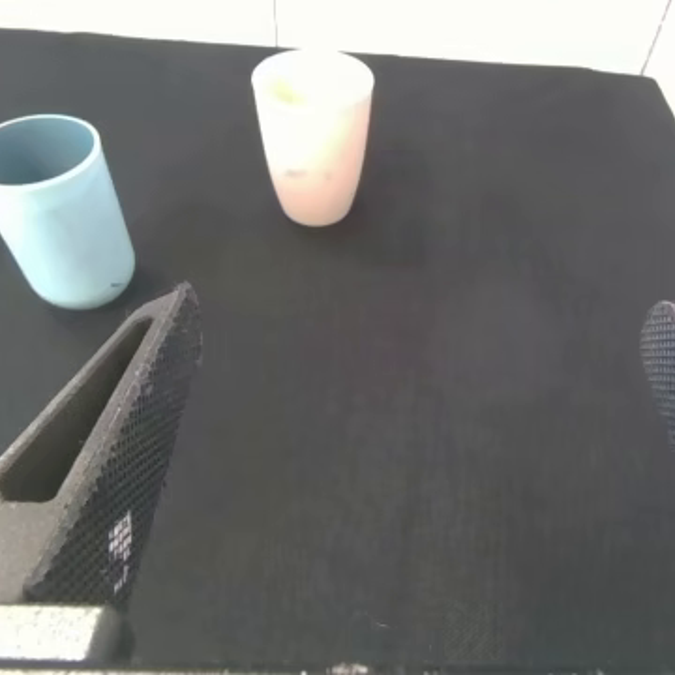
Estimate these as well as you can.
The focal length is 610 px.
Question: Could you tell me the width of the teal cup? Give it in cm. A rough figure will do.
Answer: about 7 cm

Question: Let me know the depth of the teal cup. Give it in cm. A rough figure will do.
Answer: about 33 cm

